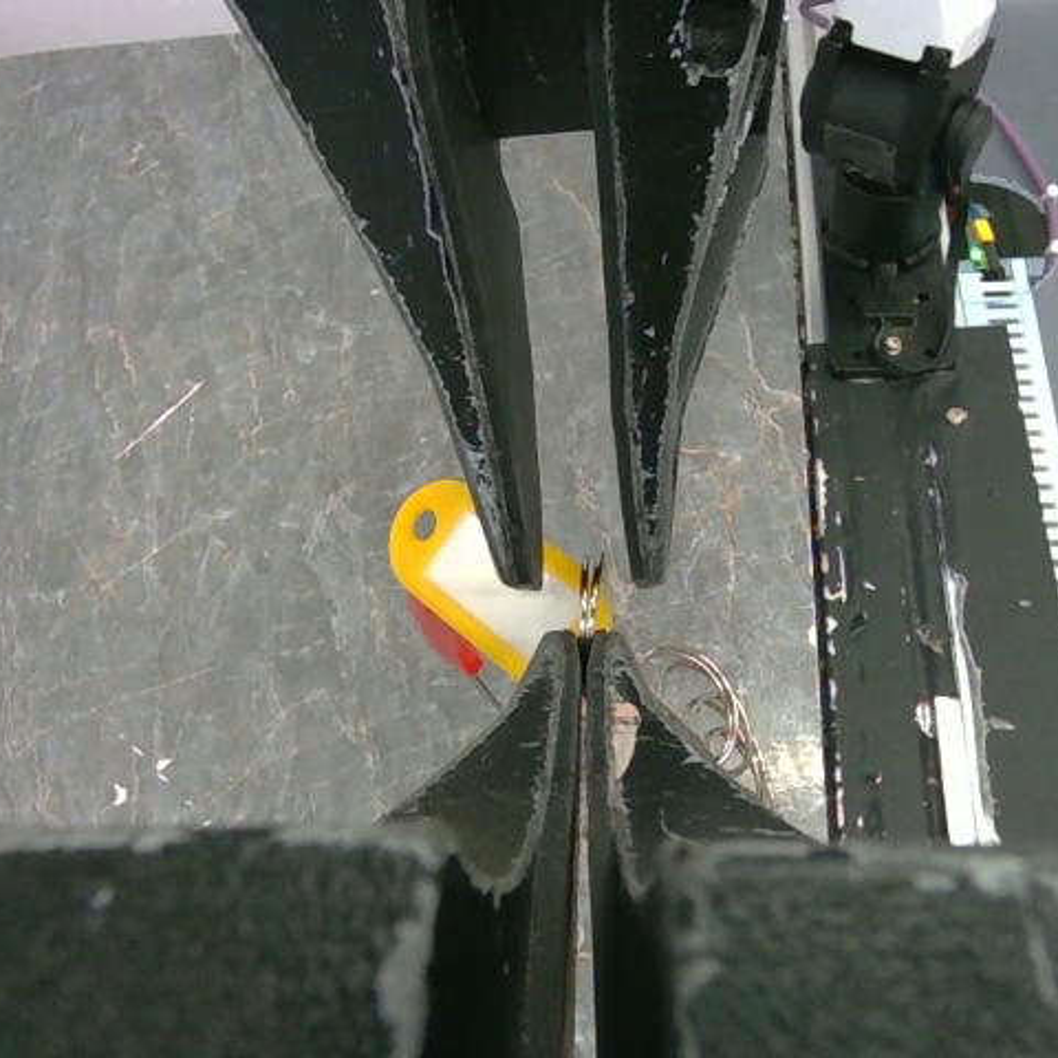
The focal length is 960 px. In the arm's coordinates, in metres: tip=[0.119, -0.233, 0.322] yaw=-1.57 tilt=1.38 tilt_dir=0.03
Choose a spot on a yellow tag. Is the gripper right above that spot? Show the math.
Yellow tag: at (501, 618)
Where the gripper would land: (705, 900)
Error right in the image ~ -0.014 m
Error up in the image ~ 0.007 m
Image right, in the arm's axes = (cos(yaw), sin(yaw)) = (cos(-1.57), sin(-1.57)) = (0.001, -1.000)
Image up, in the arm's axes = (-sin(yaw), cos(yaw)) = (1.000, 0.001)
Move = error right * image right + error up * image up = -0.014 * (0.001, -1.000) + 0.007 * (1.000, 0.001) = (0.007, 0.014) m
New position = tip + move = (0.119, -0.233) + (0.007, 0.014) = (0.126, -0.219) m
Distance to move = sqrt(0.007**2 + 0.014**2) = 0.016 m
Lined up (within 0.02 m)? 0.016 < 0.02, so yes
